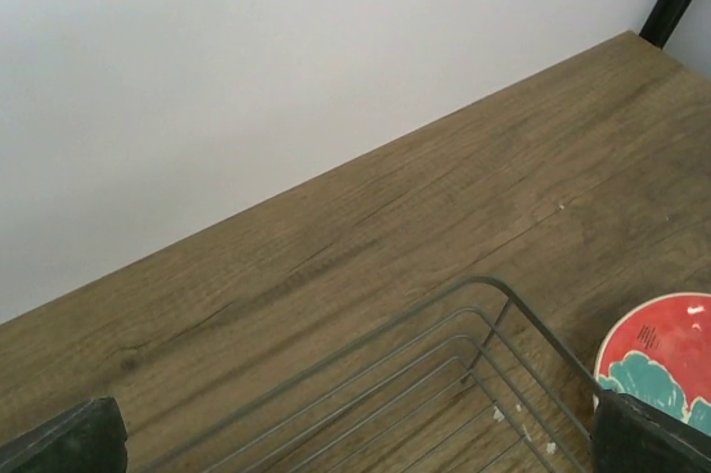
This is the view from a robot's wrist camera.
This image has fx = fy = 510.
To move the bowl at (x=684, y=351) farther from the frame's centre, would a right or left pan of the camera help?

left

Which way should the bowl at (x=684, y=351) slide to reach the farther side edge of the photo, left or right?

left

